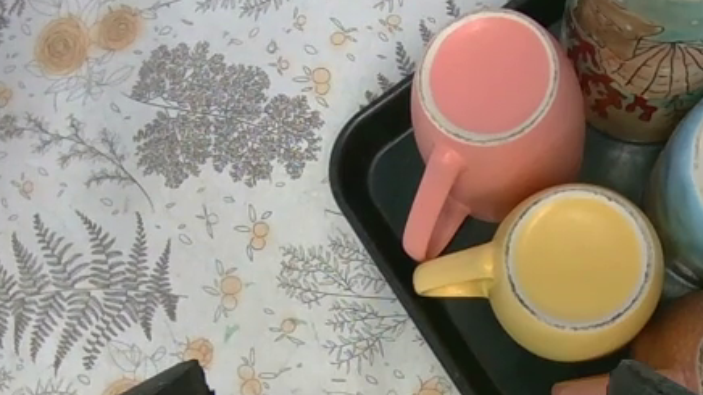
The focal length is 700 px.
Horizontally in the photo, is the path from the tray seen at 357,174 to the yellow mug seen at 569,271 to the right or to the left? Right.
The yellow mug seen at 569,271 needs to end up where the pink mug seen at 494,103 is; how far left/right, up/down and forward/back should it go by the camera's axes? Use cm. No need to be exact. Left by 3 centimetres / up by 7 centimetres / forward by 1 centimetre.
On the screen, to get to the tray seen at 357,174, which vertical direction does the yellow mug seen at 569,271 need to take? Up.
